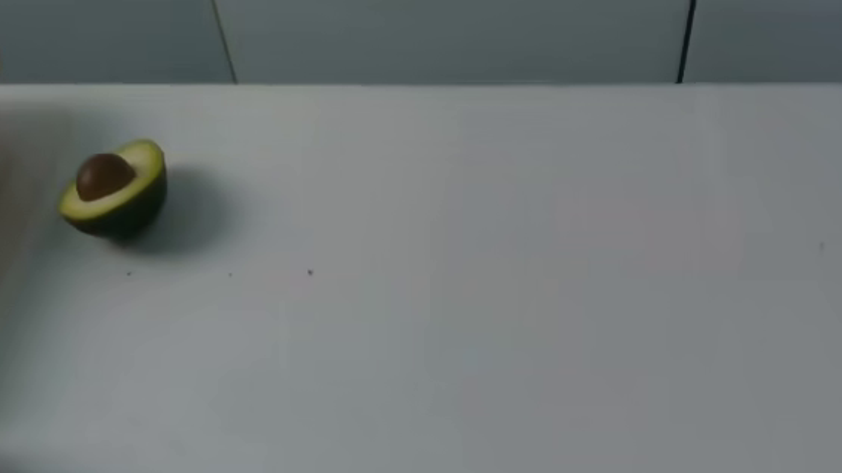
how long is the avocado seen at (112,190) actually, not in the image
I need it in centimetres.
It's 7.2 cm long.
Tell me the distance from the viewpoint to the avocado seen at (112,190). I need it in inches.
21.5 in, roughly.
